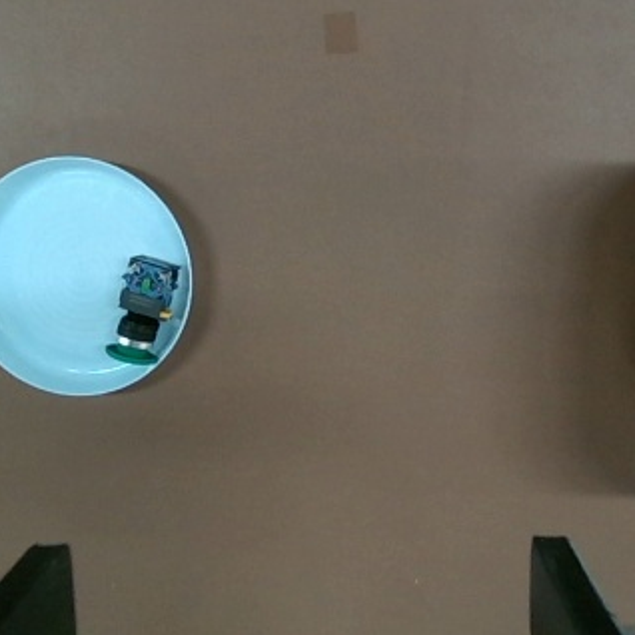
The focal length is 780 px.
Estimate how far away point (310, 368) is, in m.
0.607
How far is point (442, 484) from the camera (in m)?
0.611
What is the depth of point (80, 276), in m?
0.607
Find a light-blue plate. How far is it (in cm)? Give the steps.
Location: (50, 238)
Opposite edges: (73, 158), (73, 394)
Span in pixels = 394 - 158 = 236 px
Physical span ≈ 18.3 cm
Distance = focal length · physical span / span in pixels = 780 · 18.3 / 236 = 60.5 cm
